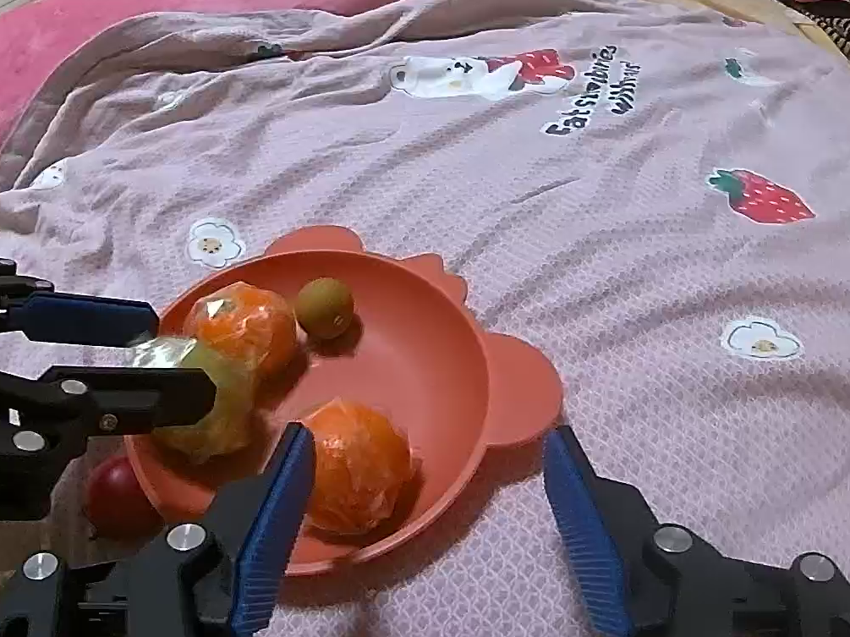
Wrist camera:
Tell me: the orange near (365, 463) or the plate, which is nearer the camera?

the orange

The small yellow-brown fruit near (323, 306) is how far from the camera?

8.1 in

How far are the orange near (365, 463) and the plate near (459, 387) from each other?

1.9 in

